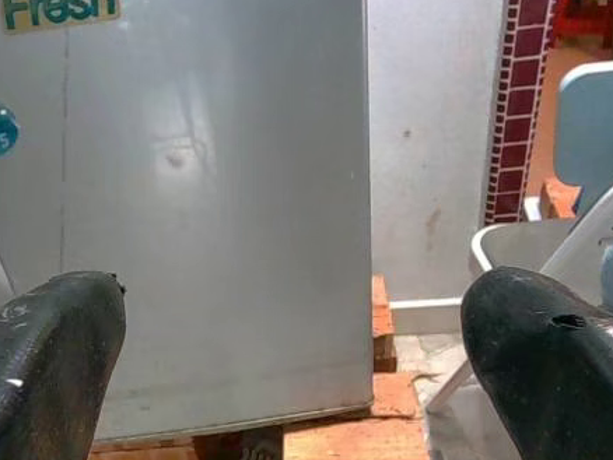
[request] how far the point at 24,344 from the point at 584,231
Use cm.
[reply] 53.0 cm or so.
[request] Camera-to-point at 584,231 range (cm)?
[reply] About 51.7 cm.
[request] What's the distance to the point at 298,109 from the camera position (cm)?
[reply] It's about 61.7 cm away.
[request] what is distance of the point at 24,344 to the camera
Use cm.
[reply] About 6.6 cm from the camera.
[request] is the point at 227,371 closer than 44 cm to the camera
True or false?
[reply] False.
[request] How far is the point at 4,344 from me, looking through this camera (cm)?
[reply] The camera is 6.6 cm from the point at 4,344.
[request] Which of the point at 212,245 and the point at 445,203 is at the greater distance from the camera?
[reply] The point at 445,203 is more distant.
